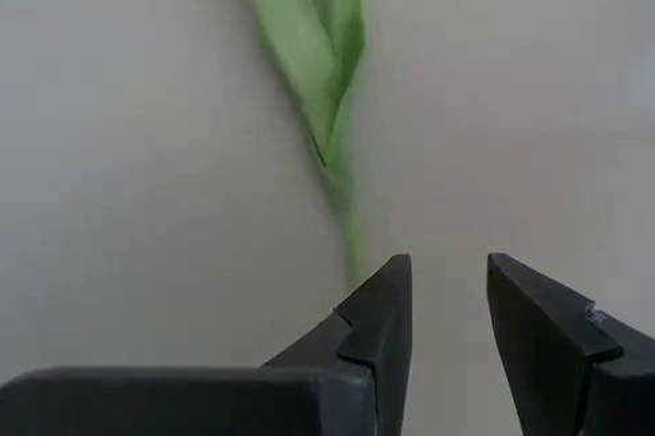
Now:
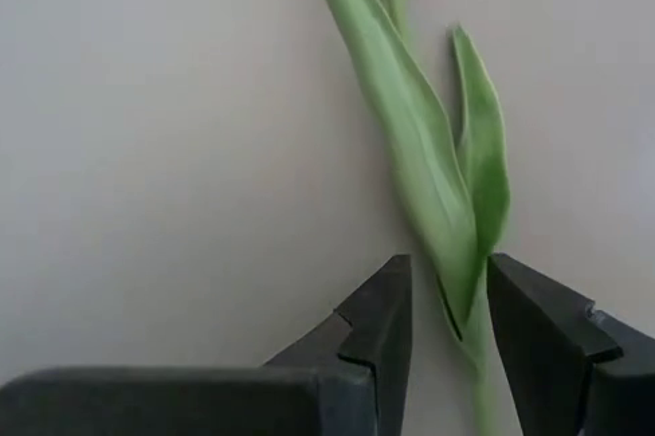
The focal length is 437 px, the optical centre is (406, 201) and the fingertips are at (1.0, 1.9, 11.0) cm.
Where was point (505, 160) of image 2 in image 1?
[364, 17]
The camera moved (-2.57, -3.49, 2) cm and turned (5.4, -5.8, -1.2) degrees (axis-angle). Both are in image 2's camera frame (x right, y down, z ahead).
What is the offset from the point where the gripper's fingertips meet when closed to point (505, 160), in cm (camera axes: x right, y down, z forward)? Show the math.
In image 1: (364, 17)
Lens distortion: small
Without the rotation = (364, 17) rotated by (-5.4, 5.8, 1.2) degrees = (412, 64)
Parallax in y = 64 - 160 = -96 px
Pixels from centre = 64 - 201 = -137 px
Depth = (focal length · move down - pixels from centre · move ahead) / parallax = (437 · (-3.49) - (-137) · 2) / (-96) = (-1525.13 - (-274)) / (-96) = -1251.13 / (-96) = 13.0 cm
Right of the camera = (x - centre x) · depth / focal length = (505 - 406) · 13.0 / 437 = 2.9 cm
Down from the camera = (y - centre y) · depth / focal length = (160 - 201) · 13.0 / 437 = -1.2 cm
From the fingertips = (right, down, depth) - fingertips = (2.9, -1.2, 13.0) - (1.0, 1.9, 11.0) = (1.9, -3.1, 2.0) cm
Between the fingers? no
